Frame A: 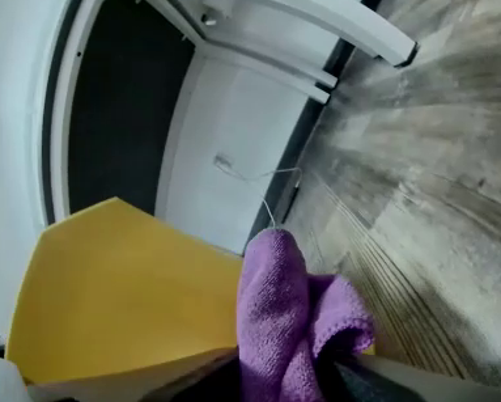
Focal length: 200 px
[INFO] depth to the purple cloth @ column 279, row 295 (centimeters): 8.6
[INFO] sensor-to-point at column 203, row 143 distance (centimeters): 114.3
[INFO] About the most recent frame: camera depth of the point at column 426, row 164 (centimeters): 17.6
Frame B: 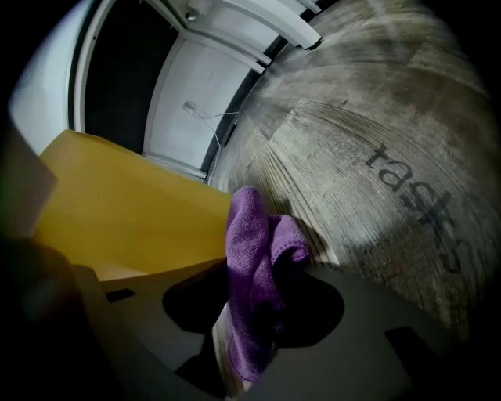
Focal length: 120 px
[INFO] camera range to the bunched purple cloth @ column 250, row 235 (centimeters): 9.1
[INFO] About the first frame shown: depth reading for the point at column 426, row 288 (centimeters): 11.5
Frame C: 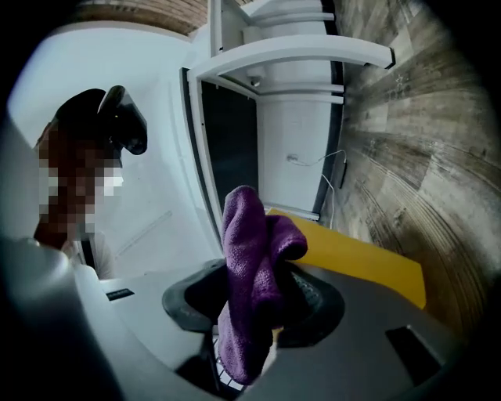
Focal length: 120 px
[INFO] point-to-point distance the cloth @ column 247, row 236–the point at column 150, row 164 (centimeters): 302.5
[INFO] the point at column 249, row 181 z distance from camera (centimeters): 107.0
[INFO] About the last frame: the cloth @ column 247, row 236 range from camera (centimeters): 9.0
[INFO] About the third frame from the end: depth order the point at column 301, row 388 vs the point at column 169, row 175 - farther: point at column 169, row 175
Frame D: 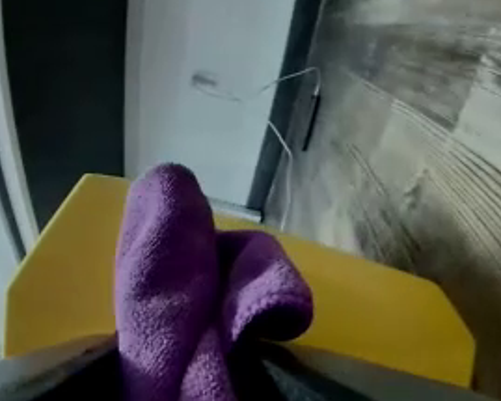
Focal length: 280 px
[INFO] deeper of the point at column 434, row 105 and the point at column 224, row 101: point at column 224, row 101
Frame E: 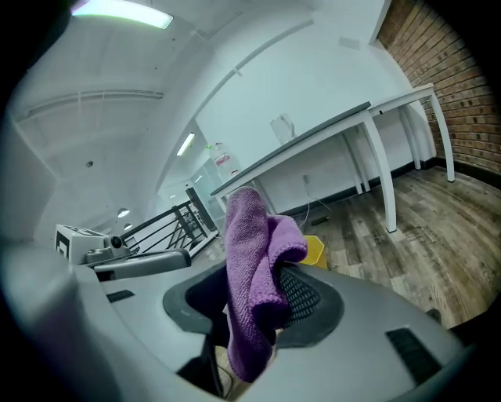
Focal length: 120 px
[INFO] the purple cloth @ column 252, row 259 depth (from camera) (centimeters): 8.1
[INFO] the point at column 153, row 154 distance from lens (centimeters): 227.2
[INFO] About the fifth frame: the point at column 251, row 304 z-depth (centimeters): 6.8
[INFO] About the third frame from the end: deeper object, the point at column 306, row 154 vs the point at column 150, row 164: point at column 150, row 164
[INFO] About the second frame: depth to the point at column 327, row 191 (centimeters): 9.5
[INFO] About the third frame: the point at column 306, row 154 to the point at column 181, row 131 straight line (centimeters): 170.4
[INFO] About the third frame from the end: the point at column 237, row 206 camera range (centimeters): 10.4
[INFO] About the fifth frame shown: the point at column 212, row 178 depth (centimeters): 281.9
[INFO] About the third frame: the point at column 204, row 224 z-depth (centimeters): 246.3
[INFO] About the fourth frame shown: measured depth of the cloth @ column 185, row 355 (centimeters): 7.8
